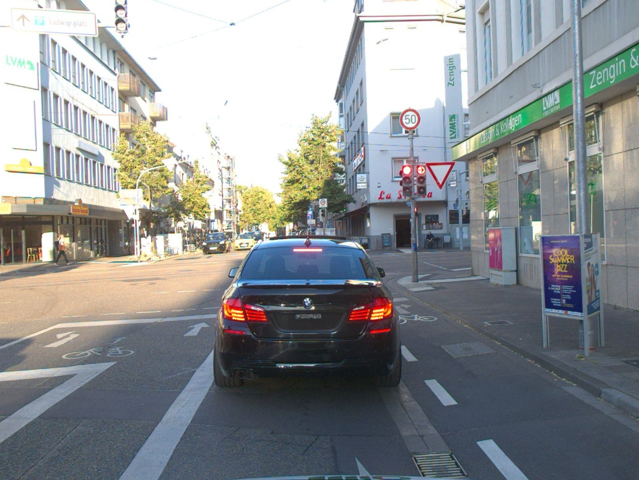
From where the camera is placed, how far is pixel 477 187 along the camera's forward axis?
723 inches

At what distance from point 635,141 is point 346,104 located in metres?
57.4

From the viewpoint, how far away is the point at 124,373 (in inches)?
285

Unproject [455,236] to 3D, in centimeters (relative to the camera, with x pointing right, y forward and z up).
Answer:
(990, 4697, 24)

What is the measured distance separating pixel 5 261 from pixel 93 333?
28829mm

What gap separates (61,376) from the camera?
716 centimetres

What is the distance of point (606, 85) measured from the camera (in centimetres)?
983

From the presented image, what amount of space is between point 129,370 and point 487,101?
13.2 m

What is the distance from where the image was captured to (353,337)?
5.67 meters

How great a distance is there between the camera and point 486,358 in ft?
24.8

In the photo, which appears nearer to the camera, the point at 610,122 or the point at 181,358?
the point at 181,358

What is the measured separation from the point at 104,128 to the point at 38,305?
3692 centimetres

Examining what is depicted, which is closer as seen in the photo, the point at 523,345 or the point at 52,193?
the point at 523,345

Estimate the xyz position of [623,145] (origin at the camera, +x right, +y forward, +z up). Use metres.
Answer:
(4.87, 10.27, 1.44)

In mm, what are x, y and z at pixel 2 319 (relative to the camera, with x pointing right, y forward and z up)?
(-6091, 12482, -1460)

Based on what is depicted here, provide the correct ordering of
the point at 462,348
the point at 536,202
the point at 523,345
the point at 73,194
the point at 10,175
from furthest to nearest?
1. the point at 73,194
2. the point at 10,175
3. the point at 536,202
4. the point at 462,348
5. the point at 523,345

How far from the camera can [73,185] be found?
137ft

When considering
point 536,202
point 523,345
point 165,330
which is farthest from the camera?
point 536,202

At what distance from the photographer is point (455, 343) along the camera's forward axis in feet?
28.7

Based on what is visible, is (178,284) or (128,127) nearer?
(178,284)

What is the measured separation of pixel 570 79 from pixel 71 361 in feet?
32.3

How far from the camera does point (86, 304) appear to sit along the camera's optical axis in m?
14.7

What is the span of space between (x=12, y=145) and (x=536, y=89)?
2985cm
